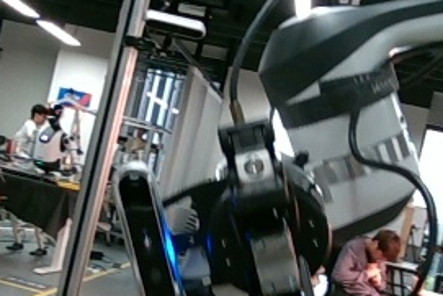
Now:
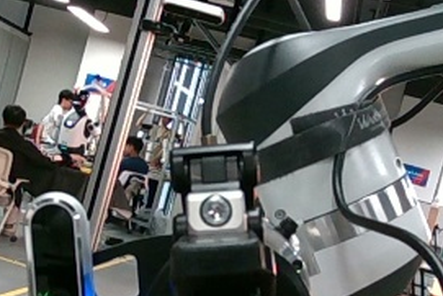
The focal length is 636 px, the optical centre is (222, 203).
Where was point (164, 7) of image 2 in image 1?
[145, 21]
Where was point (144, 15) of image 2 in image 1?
[127, 30]
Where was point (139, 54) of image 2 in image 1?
[123, 68]
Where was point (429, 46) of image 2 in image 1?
moved
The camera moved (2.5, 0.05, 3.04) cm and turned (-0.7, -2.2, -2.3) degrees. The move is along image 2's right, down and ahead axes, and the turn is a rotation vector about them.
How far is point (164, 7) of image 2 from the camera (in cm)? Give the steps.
In image 1: (145, 21)
Lens distortion: small
With the camera's turn undone = (145, 21) rotated by (0.7, 2.2, 2.3) degrees = (177, 11)
Disparity in x = 177 − 164 = 13 px
Pixels from centre = 177 − 222 = -45 px
Depth = (focal length × move right − pixels from centre × move ahead) / disparity = (636 × 2.5 − (-45) × 3.04) / 13 = (1590 − (-136.8)) / 13 = 1726.8 / 13 = 132.8 cm
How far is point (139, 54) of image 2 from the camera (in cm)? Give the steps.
In image 1: (123, 68)
Lens distortion: small
With the camera's turn undone = (123, 68) rotated by (0.7, 2.2, 2.3) degrees = (153, 57)
Disparity in x = 153 − 139 = 14 px
Pixels from centre = 153 − 222 = -69 px
Depth = (focal length × move right − pixels from centre × move ahead) / disparity = (636 × 2.5 − (-69) × 3.04) / 14 = (1590 − (-209.76)) / 14 = 1799.76 / 14 = 128.6 cm
